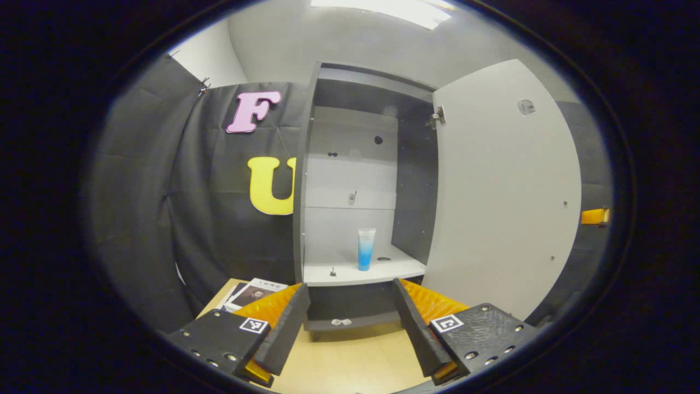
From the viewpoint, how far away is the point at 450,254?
14.99 inches

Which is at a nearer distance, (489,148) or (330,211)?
(489,148)

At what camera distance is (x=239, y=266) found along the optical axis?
78.8cm

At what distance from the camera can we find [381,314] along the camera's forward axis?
47.9 cm

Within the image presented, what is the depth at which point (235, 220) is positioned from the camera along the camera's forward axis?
786 mm

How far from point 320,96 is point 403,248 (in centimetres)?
71.7

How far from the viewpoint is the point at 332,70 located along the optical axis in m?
0.35

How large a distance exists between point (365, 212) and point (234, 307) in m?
0.69

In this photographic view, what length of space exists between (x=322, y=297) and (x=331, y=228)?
0.33 m

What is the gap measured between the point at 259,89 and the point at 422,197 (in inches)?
48.70

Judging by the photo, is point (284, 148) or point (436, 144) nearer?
point (436, 144)

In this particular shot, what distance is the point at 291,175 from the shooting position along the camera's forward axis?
34.07 inches

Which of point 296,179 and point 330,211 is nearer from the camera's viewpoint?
point 296,179

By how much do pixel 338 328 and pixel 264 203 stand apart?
721 mm

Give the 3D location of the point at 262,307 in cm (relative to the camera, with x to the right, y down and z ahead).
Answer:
(-6.0, 8.6, 8.9)

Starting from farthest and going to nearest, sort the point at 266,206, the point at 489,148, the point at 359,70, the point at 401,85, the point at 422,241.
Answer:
1. the point at 266,206
2. the point at 422,241
3. the point at 401,85
4. the point at 359,70
5. the point at 489,148

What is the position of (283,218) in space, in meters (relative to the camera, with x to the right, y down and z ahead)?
(-0.337, 0.109, 0.856)

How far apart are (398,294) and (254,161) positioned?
0.95 metres

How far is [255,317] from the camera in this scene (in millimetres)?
74

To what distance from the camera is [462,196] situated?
36.4 centimetres

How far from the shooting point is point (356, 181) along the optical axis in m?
0.70

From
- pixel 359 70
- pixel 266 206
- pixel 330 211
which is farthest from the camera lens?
pixel 266 206

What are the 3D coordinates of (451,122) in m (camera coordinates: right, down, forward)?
(0.287, -0.244, 0.381)
